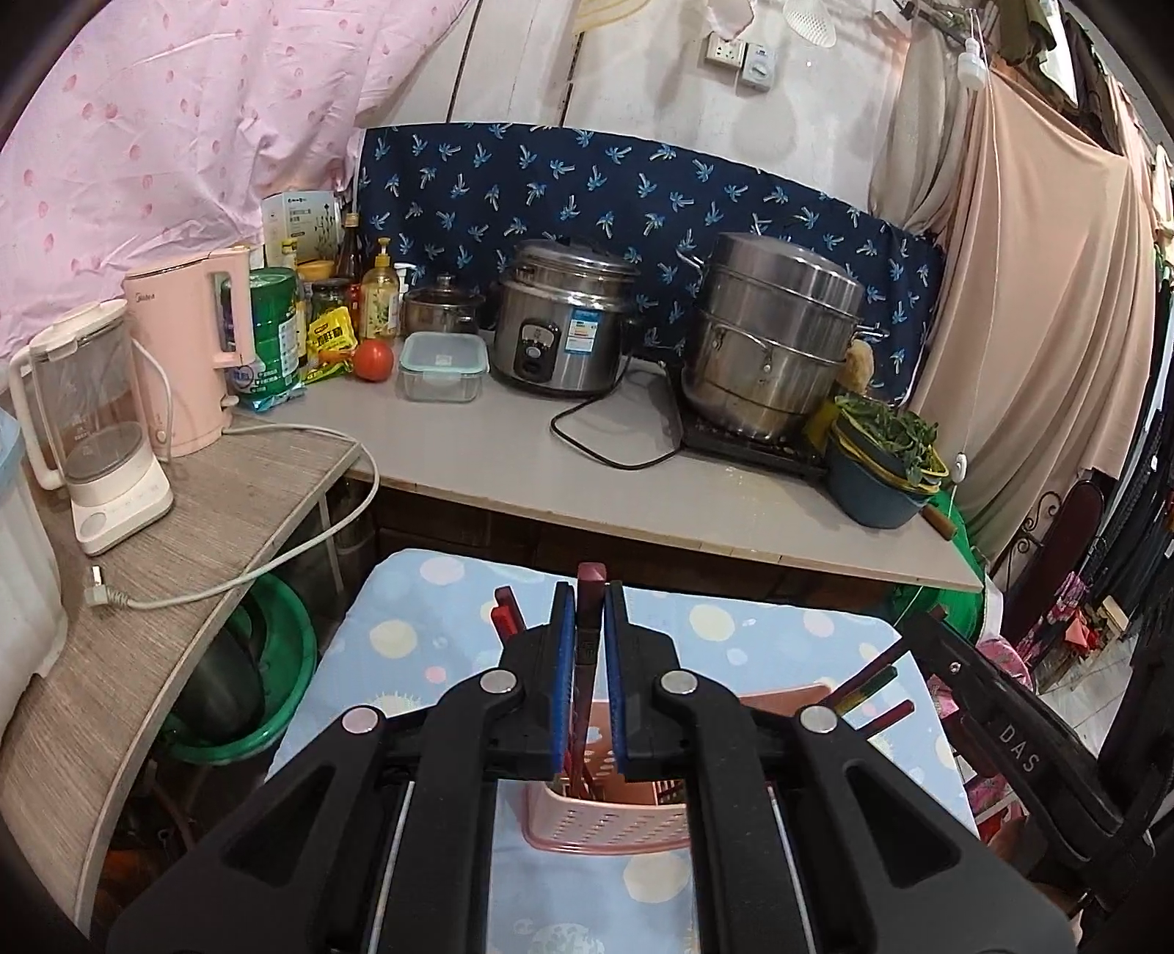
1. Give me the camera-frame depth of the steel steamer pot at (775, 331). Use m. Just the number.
0.620
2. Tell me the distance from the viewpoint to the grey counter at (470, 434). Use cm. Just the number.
64.8
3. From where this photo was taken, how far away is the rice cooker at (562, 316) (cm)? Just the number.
70.8
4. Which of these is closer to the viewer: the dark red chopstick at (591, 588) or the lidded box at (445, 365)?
dark red chopstick
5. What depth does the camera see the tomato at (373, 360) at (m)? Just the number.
0.701
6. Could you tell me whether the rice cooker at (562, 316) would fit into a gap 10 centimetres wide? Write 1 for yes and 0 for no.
0
